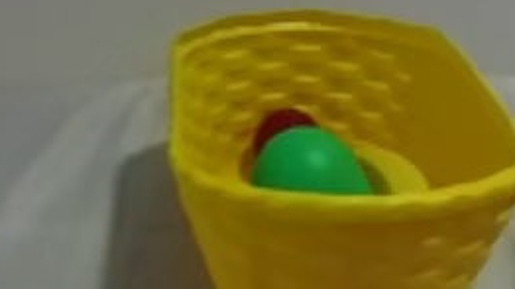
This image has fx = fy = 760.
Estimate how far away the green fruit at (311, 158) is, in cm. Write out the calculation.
True size ≈ 6.2 cm
Edge pixels: (260, 154), (357, 163)
Apparent size = √((357 − 260)² + (163 − 154)²) = 97 px
Distance = focal length × true size / apparent size = 760 × 6.2 / 97 = 48.6 cm
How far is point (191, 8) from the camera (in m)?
0.68
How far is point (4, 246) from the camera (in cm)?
52.3
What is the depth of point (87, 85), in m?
0.72
